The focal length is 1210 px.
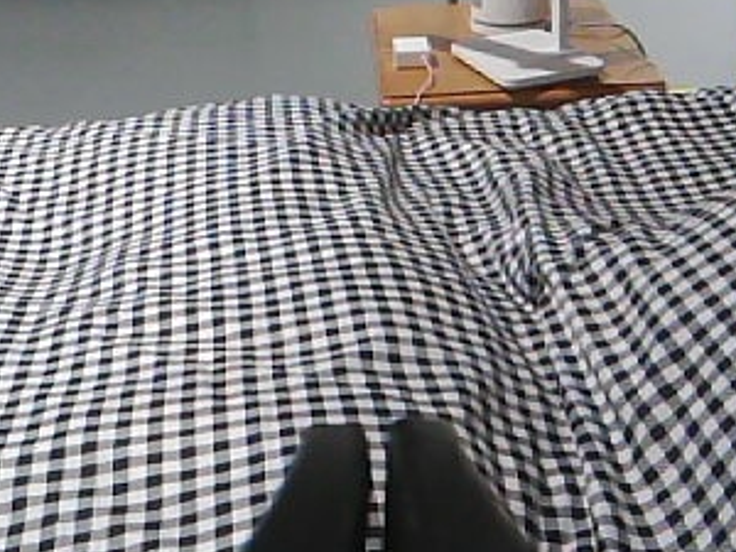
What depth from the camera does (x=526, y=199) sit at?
3.874ft

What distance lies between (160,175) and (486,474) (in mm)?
565

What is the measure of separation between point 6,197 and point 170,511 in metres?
0.610

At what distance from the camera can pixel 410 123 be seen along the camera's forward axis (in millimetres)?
1458

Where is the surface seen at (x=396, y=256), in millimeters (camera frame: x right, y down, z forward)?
(25, -16, 1041)

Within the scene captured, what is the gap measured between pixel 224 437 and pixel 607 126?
2.500ft

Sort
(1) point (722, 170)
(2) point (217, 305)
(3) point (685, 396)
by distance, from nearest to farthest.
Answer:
(3) point (685, 396) < (2) point (217, 305) < (1) point (722, 170)

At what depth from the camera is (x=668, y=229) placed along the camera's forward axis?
963mm

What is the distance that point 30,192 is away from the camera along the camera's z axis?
4.106 ft

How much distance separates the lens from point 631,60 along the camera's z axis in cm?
178.8

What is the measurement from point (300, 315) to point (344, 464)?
84.1 centimetres

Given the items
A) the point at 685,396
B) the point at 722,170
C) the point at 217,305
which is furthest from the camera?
the point at 722,170

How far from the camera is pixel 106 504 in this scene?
754mm

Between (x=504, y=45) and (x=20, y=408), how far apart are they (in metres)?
1.147

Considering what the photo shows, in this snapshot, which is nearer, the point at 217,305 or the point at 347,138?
the point at 217,305

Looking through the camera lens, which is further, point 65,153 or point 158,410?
point 65,153

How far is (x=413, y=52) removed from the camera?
5.897ft

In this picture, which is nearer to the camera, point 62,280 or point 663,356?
point 663,356

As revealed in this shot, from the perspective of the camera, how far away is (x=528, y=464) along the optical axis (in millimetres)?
838

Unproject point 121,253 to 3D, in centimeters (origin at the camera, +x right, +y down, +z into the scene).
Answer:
(-22.1, -1.9, 109.2)

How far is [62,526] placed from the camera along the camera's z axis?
74.1 centimetres

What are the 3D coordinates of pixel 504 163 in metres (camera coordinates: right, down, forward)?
(0.148, -0.122, 1.312)

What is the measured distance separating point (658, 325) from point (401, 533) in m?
0.805
